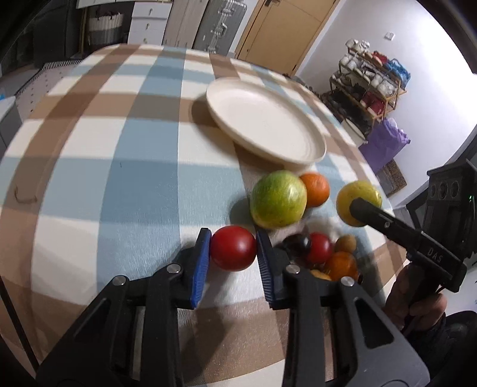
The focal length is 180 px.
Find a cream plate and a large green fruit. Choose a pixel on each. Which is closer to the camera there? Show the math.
Cream plate: pixel (259, 118), depth ~ 26.6 cm
Large green fruit: pixel (279, 195), depth ~ 13.3 cm
Depths: 13.3 < 26.6
Closer: large green fruit
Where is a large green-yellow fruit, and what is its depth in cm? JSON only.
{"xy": [360, 188], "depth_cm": 14.6}
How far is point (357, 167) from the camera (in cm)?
33.5
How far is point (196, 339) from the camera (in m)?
0.090
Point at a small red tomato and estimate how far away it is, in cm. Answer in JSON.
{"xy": [232, 250], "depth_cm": 10.7}
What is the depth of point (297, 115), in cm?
30.9
